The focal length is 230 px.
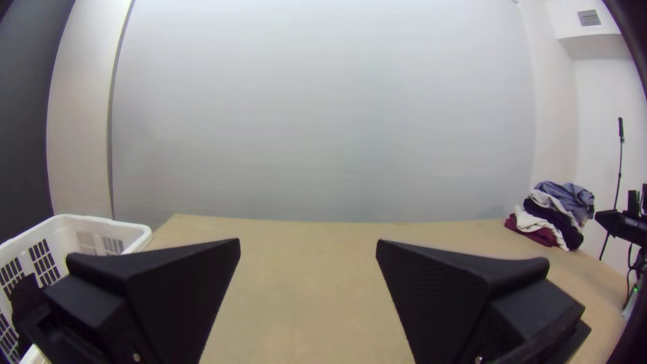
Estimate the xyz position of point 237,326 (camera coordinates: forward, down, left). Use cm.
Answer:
(21.1, 15.1, 7.5)

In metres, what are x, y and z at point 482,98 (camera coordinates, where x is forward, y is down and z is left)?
(0.662, -0.341, -0.675)

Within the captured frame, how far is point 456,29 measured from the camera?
0.585 meters

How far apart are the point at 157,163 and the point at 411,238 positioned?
2.457 feet

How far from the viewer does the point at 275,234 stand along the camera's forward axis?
0.439 meters

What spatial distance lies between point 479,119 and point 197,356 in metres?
0.989

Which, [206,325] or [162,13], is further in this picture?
[162,13]

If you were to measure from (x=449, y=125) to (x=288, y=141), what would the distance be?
21.96 inches

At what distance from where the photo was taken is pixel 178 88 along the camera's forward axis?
582 mm

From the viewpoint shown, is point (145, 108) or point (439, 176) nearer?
point (145, 108)

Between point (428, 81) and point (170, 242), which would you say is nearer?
point (170, 242)

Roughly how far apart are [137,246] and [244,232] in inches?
8.07

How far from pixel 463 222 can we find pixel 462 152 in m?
0.293

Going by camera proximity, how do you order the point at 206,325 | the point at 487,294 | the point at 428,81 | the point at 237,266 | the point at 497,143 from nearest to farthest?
the point at 487,294
the point at 206,325
the point at 237,266
the point at 428,81
the point at 497,143

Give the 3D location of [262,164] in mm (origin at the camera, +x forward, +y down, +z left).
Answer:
(662, -63, 129)

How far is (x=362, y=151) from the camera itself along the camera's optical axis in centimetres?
67.9

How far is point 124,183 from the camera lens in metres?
0.638

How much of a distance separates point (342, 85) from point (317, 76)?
7.7 cm

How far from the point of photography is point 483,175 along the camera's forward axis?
2.439 feet

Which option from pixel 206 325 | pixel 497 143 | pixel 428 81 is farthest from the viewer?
pixel 497 143

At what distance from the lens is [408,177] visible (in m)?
0.713

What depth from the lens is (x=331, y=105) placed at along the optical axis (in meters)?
0.637

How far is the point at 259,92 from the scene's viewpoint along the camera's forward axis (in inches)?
24.05
